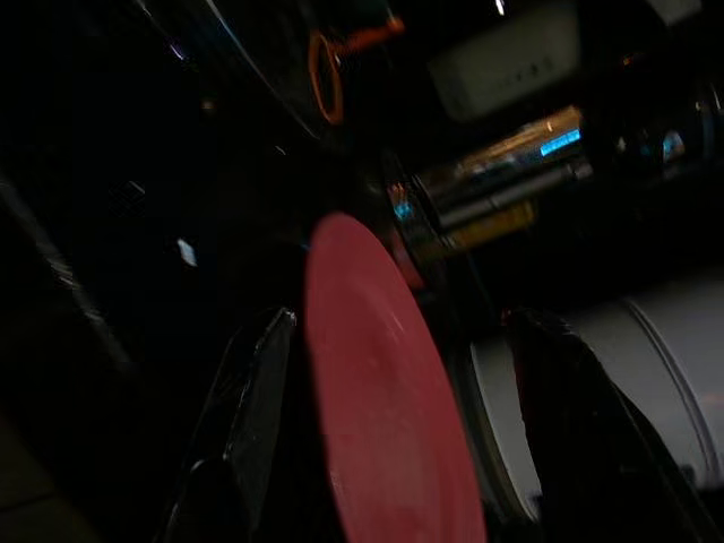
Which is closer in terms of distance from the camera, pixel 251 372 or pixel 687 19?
pixel 251 372

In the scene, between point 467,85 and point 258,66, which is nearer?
point 258,66

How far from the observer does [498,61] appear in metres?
0.381

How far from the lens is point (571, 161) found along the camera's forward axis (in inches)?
14.40

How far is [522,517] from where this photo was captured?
1.569 ft

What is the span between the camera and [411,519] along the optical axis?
20.7cm

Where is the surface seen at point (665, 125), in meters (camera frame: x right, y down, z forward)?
(0.208, -0.099, 0.315)

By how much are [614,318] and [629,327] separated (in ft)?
0.080

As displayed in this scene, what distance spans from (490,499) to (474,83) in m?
0.428

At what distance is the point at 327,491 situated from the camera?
0.112 m

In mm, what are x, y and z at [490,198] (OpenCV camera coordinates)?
(108, -60, 395)

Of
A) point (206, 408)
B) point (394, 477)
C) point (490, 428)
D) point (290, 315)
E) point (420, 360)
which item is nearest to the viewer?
point (206, 408)

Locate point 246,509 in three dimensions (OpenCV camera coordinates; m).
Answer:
(-0.018, 0.037, 0.070)

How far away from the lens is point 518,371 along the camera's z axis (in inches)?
3.93

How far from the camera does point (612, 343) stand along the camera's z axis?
510mm

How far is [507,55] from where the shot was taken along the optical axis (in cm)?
38.0

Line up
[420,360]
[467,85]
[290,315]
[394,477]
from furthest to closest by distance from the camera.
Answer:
[467,85], [420,360], [394,477], [290,315]

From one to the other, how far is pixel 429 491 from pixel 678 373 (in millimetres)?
369

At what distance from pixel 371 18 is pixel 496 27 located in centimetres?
12.1

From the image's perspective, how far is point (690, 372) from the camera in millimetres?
461

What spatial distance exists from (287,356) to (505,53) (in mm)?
368

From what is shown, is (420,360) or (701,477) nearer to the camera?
(420,360)

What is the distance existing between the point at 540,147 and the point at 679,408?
308mm
